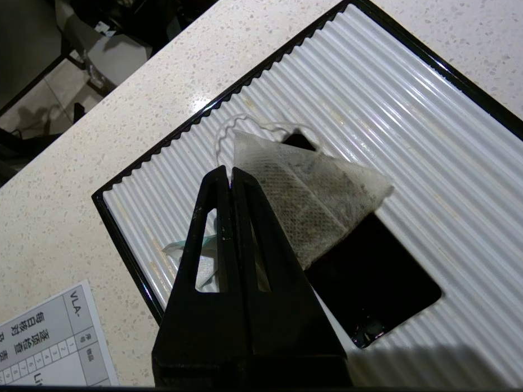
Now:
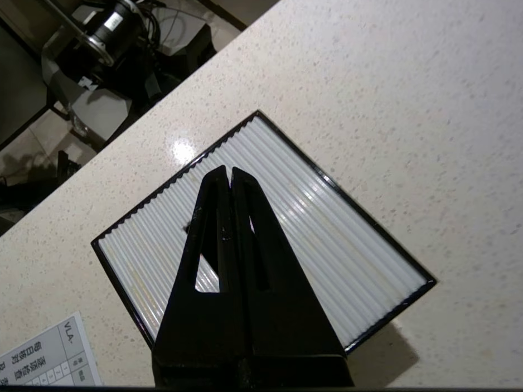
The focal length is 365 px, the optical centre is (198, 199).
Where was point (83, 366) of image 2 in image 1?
[92, 343]
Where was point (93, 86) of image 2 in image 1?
[111, 31]
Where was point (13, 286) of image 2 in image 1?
[12, 246]
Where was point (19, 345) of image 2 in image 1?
[19, 315]
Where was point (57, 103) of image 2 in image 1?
[73, 52]
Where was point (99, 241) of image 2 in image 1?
[104, 193]
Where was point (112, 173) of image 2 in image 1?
[128, 115]
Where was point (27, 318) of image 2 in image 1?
[28, 284]
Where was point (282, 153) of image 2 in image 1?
[395, 61]
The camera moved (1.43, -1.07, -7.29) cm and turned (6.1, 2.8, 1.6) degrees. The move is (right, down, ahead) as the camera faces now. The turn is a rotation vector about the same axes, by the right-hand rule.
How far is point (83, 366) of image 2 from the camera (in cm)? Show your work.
Match in image 1: (92, 343)
Lens distortion: small
Corrected for the turn = (92, 343) rotated by (-6.1, -2.8, -1.6) degrees = (71, 396)
Parallax in y = 396 - 366 = 30 px
Pixels from centre = 396 - 199 = 197 px
Depth = (focal length * move down - pixels from centre * move ahead) / parallax = (365 * (-1.07) - 197 * (-7.29)) / 30 = (-390.55 - (-1436.13)) / 30 = 1045.58 / 30 = 34.9 cm
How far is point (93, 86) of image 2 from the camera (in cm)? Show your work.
Match in image 1: (111, 31)
Lens distortion: small
Corrected for the turn = (111, 31) rotated by (-6.1, -2.8, -1.6) degrees = (92, 77)
Parallax in y = 77 - 86 = -9 px, too small to triangulate
Depth by eye: about 132.4 cm
